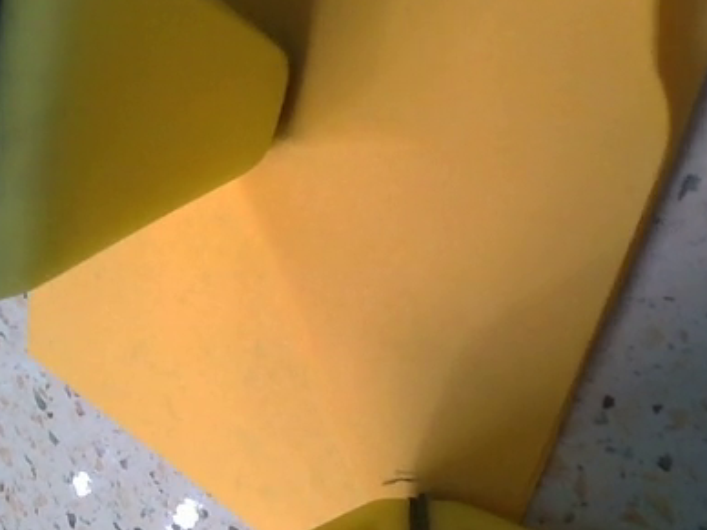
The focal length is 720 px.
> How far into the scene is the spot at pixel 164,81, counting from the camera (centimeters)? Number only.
7
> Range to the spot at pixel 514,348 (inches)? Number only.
3
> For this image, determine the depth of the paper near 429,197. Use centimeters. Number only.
8
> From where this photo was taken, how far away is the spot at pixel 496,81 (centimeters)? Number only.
7
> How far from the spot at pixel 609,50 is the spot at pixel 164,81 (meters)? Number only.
0.04
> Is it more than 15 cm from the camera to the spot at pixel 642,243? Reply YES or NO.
NO
